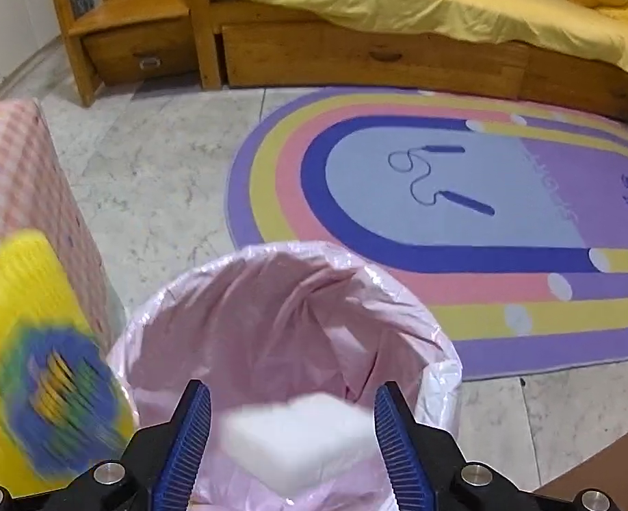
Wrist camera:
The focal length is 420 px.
When the spot at pixel (507, 364) and the spot at pixel (551, 253) are compared by camera distance, the farther is the spot at pixel (551, 253).
Between the spot at pixel (15, 68) and the spot at pixel (241, 188), the object deeper in the scene is the spot at pixel (15, 68).
The distance between the camera and the spot at pixel (364, 253) comes out to 755 mm.
Taking depth into account, the spot at pixel (507, 364) and the spot at pixel (551, 253) are 297 mm apart.
The photo places the spot at pixel (128, 355) at a depth of 311 mm.
Along the camera's viewing axis, the spot at pixel (325, 152) is 969 mm out.
Measured in 3D, the distance from the spot at pixel (128, 355) to the spot at pixel (325, 152) is 752 mm.
